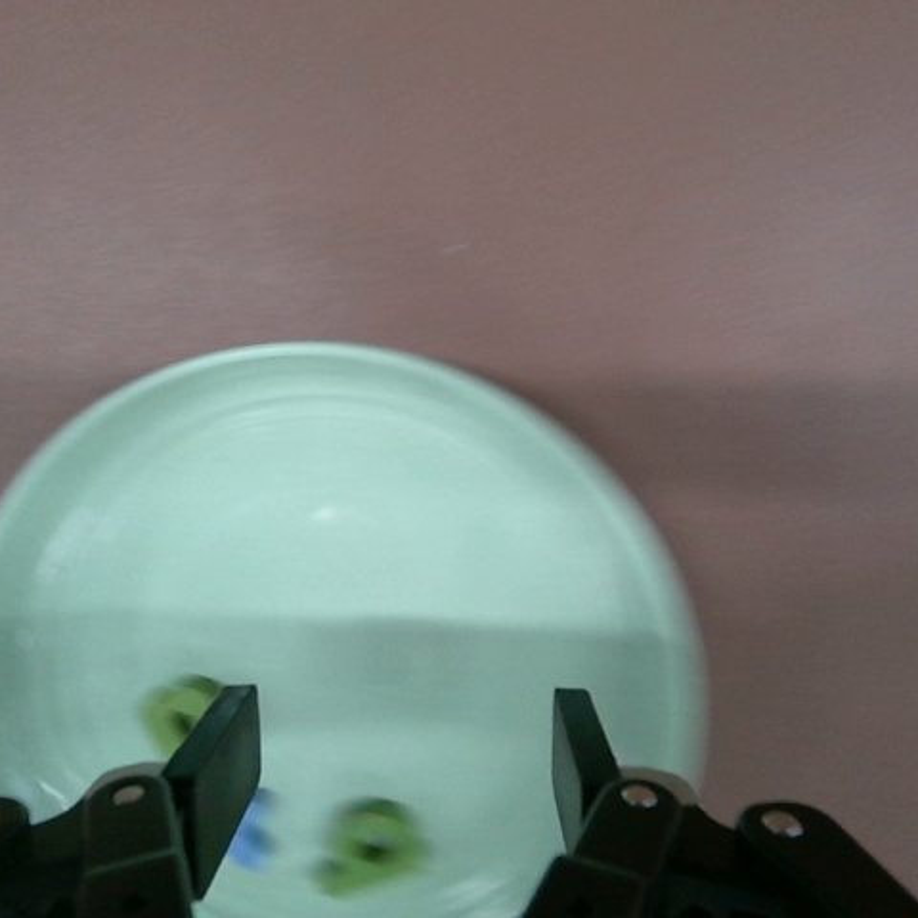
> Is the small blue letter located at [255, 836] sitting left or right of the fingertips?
left
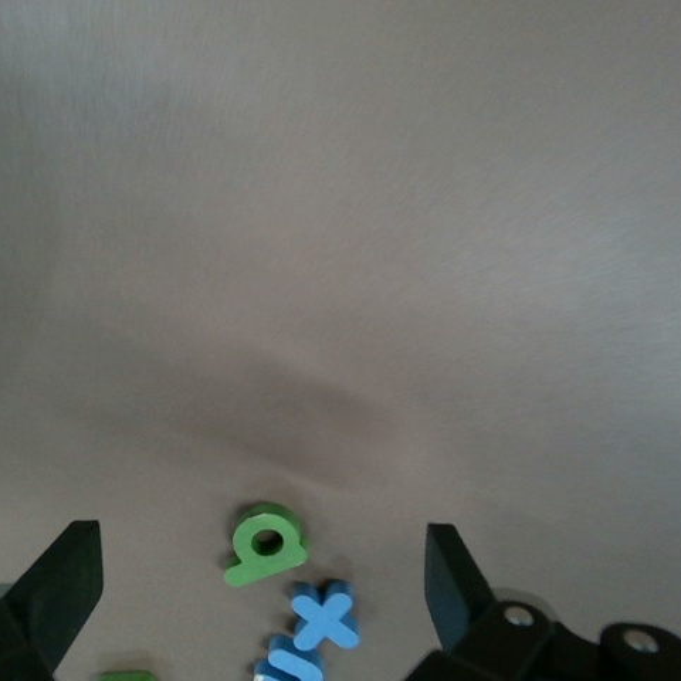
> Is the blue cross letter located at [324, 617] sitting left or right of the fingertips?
right
